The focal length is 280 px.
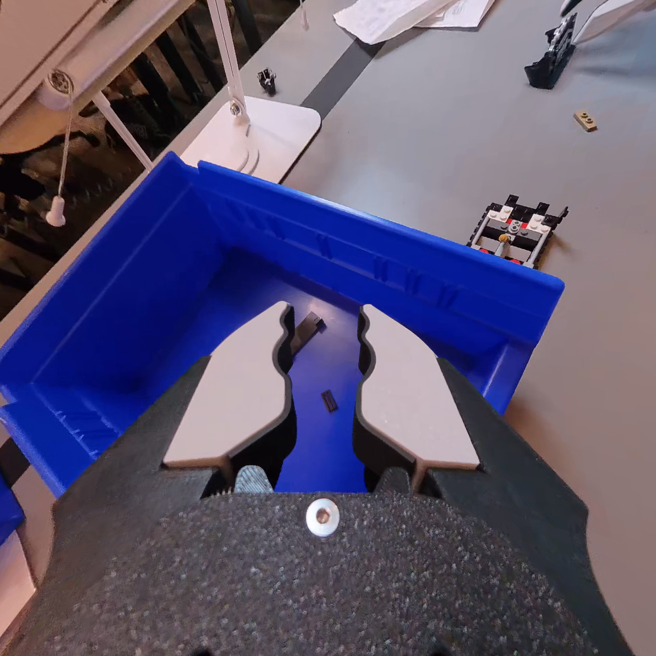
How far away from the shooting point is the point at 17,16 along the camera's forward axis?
5.91 inches

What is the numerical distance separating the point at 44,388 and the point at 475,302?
312 millimetres

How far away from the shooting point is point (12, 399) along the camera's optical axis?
0.184m

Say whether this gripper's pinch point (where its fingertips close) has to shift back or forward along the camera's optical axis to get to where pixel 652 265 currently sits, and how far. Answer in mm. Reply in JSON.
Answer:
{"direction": "forward", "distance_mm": 66}

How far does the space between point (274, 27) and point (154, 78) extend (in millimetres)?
894

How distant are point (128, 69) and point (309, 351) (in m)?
2.345

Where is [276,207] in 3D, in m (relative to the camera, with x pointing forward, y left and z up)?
(0.194, 0.036, 0.085)

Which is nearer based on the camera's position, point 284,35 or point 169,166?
point 169,166

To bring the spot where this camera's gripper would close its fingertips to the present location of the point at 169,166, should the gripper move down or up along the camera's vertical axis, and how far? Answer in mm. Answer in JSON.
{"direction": "up", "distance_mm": 119}

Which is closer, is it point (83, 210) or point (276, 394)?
point (276, 394)

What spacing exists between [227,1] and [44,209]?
193.0 cm

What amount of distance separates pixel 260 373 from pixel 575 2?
0.450 meters

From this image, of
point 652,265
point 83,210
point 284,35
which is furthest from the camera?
point 83,210

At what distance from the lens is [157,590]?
40 mm

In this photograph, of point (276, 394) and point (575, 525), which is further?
point (276, 394)

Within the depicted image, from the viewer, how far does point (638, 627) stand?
0.497 ft

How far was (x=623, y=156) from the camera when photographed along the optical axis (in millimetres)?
241

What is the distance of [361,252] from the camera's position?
182 millimetres

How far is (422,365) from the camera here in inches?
3.54

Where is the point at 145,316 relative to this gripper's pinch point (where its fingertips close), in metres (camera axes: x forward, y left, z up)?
(0.113, 0.169, 0.001)

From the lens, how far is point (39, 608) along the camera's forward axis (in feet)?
0.136

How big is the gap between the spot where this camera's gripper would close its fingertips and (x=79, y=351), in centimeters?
21.8

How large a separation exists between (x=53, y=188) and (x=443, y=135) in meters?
2.331

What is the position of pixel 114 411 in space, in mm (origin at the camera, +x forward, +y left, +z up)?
(227, 176, -69)

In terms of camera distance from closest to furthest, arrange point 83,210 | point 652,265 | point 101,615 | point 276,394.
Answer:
point 101,615 → point 276,394 → point 652,265 → point 83,210

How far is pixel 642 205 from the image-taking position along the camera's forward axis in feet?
0.737

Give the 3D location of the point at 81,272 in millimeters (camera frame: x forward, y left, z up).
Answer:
(205, 184, 41)
